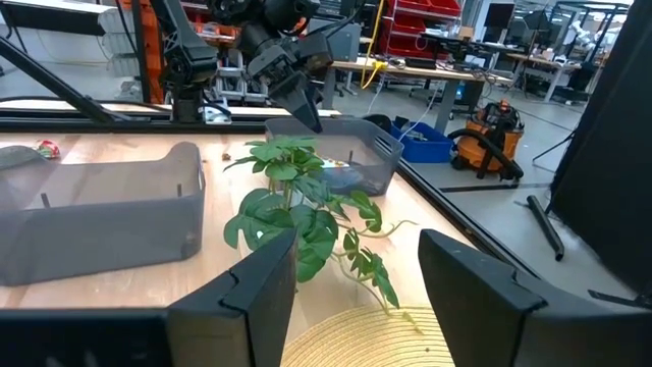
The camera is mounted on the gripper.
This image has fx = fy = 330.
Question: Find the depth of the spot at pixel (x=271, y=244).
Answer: The spot at pixel (x=271, y=244) sits about 9.1 cm away.

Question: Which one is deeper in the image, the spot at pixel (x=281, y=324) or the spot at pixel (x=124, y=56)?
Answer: The more distant is the spot at pixel (x=124, y=56).

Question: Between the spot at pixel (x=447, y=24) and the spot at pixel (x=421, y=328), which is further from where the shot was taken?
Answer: The spot at pixel (x=447, y=24) is deeper.

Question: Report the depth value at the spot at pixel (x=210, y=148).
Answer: Estimated at 59.4 cm.

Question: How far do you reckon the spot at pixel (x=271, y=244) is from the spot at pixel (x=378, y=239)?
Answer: Straight line: 34.8 cm.

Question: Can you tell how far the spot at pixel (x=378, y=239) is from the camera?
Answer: It's 42.6 cm away.

